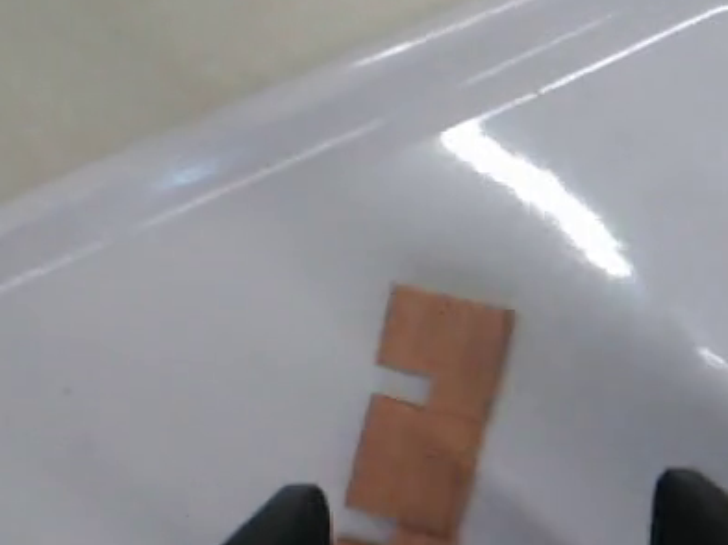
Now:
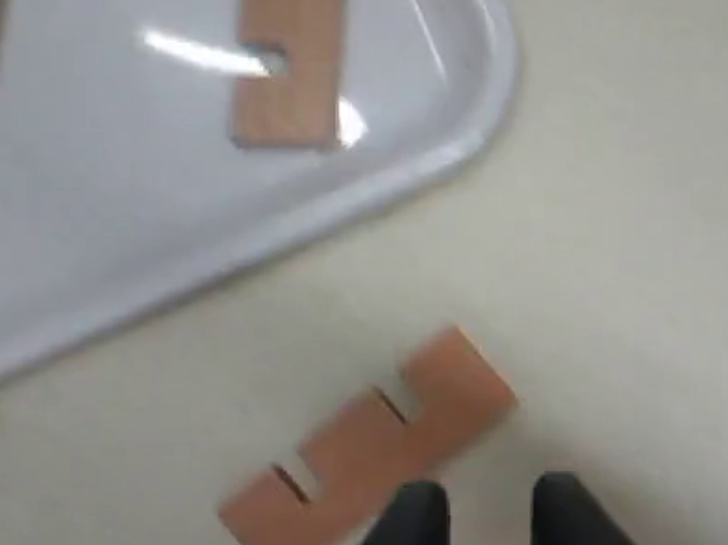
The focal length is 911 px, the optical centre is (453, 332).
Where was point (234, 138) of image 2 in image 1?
out of view
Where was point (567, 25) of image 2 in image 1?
out of view
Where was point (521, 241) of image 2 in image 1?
out of view
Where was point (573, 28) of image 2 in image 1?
out of view
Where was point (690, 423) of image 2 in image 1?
out of view
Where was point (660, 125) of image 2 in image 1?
out of view
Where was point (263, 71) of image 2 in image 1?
out of view
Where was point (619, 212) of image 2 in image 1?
out of view
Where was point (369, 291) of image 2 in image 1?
out of view
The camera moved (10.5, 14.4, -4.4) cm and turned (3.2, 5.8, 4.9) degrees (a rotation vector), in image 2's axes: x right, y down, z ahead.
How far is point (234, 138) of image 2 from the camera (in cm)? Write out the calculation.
Same point in image 1: out of view, so can't triangulate
Depth ≈ 22.9 cm
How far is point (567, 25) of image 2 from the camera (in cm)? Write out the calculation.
Same point in image 1: out of view, so can't triangulate
Depth ≈ 22.8 cm
